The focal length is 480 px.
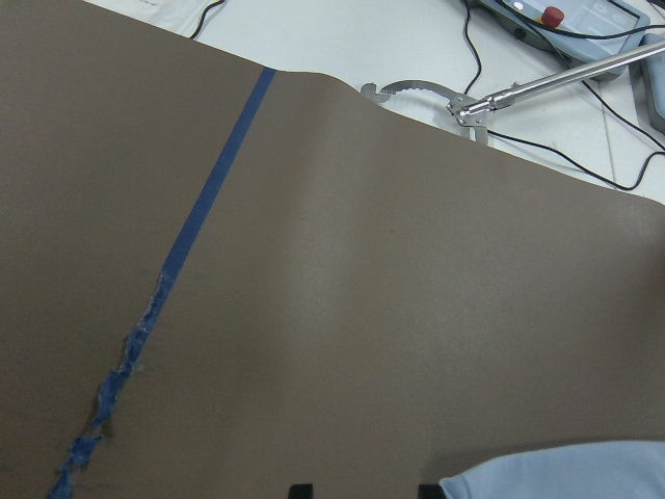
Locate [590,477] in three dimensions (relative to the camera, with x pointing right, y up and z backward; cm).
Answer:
(14.4, -12.6, -26.8)

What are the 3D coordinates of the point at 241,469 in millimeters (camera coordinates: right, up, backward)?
(-43, -102, -227)

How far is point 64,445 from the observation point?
0.702 ft

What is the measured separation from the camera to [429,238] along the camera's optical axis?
0.33 m

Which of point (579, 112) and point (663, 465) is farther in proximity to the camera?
point (579, 112)

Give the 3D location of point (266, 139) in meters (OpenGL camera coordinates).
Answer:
(-0.047, 0.079, -0.339)

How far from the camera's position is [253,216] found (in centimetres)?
30.2

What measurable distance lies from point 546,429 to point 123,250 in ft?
0.85

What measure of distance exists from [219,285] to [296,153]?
0.12 meters

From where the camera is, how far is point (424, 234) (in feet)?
1.08

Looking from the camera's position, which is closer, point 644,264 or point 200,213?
point 200,213

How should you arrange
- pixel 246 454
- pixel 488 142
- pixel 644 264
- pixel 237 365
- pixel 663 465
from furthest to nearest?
pixel 488 142
pixel 644 264
pixel 663 465
pixel 237 365
pixel 246 454

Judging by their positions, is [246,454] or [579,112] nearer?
[246,454]

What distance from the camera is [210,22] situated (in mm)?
558

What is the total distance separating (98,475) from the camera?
21.1 centimetres

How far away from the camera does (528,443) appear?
0.885 ft

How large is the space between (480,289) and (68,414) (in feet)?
0.80

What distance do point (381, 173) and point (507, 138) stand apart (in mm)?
301

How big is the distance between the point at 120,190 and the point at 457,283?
21.8cm

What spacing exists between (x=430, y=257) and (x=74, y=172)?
0.23m

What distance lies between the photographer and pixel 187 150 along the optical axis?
0.32 meters

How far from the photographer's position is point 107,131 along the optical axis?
309mm

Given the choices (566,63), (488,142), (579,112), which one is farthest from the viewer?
(566,63)
